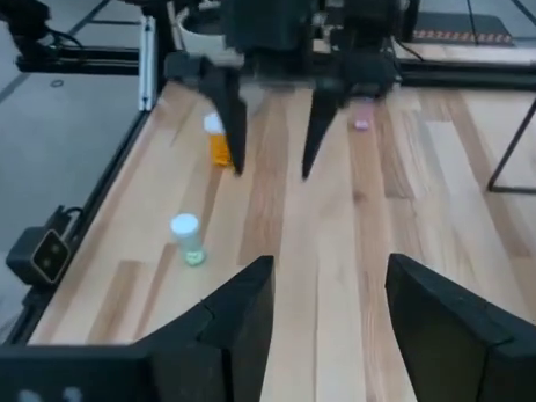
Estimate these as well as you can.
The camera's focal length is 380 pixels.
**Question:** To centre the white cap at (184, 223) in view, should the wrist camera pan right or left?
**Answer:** left

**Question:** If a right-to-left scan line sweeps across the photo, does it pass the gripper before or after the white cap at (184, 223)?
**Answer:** before

